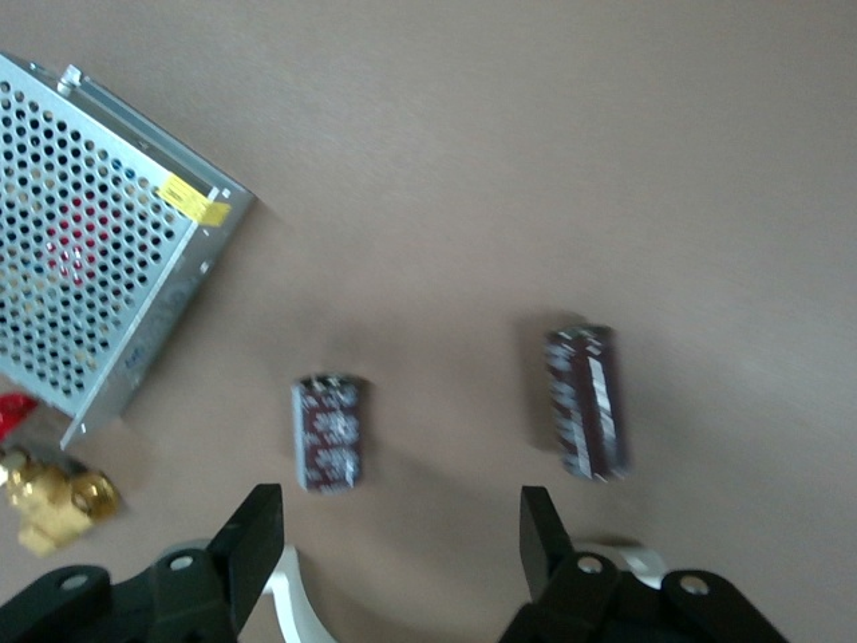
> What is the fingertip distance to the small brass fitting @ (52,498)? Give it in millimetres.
Around 182 mm to the small brass fitting @ (52,498).
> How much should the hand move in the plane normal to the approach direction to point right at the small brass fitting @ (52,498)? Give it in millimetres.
In gripper coordinates, pointing the fingers straight at the small brass fitting @ (52,498) calls for a shift of 166 mm left and 24 mm down.
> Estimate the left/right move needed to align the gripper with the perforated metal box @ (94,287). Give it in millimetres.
I'd say 129 mm left.
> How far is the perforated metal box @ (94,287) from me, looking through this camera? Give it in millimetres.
Around 212 mm.
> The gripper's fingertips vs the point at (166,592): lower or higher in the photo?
The gripper's fingertips are higher in the photo.
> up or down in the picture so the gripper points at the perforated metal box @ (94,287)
It has to go up to point at the perforated metal box @ (94,287).
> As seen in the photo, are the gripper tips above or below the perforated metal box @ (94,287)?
The gripper tips appear below the perforated metal box @ (94,287) in the photo.
